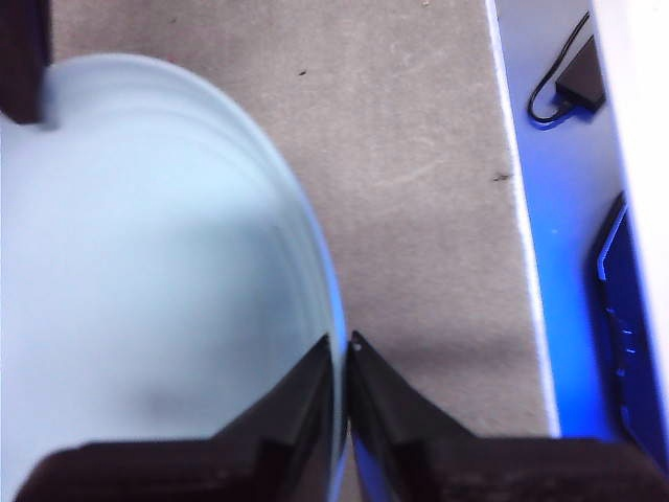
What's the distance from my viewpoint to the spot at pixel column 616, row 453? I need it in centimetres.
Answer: 5.5 cm
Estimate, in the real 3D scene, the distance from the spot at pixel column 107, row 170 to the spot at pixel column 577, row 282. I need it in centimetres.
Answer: 92.9 cm
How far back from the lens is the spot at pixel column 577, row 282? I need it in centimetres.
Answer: 92.8 cm
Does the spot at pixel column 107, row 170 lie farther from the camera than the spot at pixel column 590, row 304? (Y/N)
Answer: N
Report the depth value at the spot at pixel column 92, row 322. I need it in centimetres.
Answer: 18.7 cm
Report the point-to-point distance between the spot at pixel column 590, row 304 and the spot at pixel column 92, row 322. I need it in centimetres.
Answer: 92.7 cm
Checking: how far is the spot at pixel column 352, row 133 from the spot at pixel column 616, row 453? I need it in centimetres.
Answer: 28.1 cm
